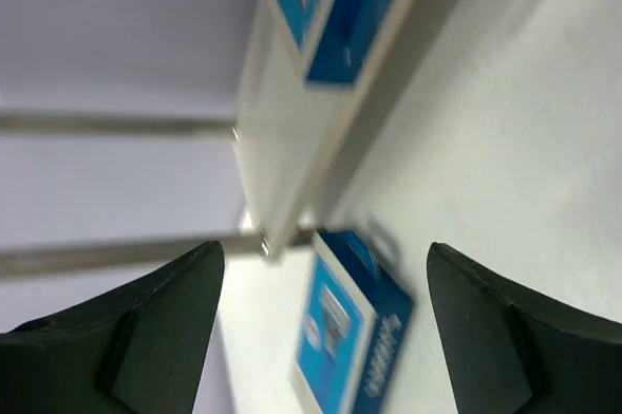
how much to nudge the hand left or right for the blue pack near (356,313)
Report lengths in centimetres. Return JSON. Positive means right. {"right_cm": 2.6}
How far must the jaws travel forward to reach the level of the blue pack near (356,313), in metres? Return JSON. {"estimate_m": 0.050}
